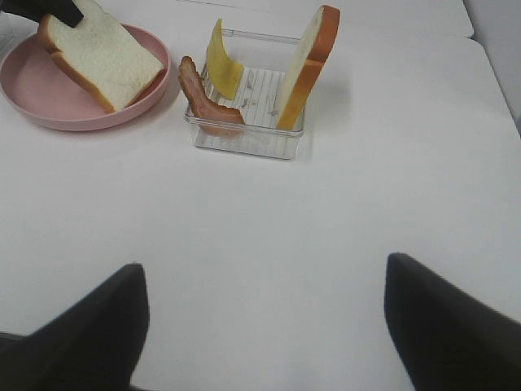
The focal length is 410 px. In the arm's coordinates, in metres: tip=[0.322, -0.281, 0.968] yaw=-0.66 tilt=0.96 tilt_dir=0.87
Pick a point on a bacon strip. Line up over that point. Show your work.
Bacon strip: pixel (207, 109)
Where the gripper would land: below the picture
Offset right in the picture ≈ -0.042 m
Offset up in the picture ≈ 0.285 m
Picture right, in the arm's axes = (cos(yaw), sin(yaw)) = (cos(-0.66), sin(-0.66)) = (0.790, -0.613)
Picture up, in the arm's axes = (-sin(yaw), cos(yaw)) = (0.613, 0.790)
Move = offset right × picture right + offset up × picture up = -0.042 × (0.790, -0.613) + 0.285 × (0.613, 0.790) = (0.142, 0.251) m
New position = tip + move = (0.322, -0.281) + (0.142, 0.251) = (0.464, -0.030) m
Length of the move = √(0.142² + 0.251²) = 0.288 m
Lined up before the move (within 0.02 m)? 0.288 ≥ 0.02, so no
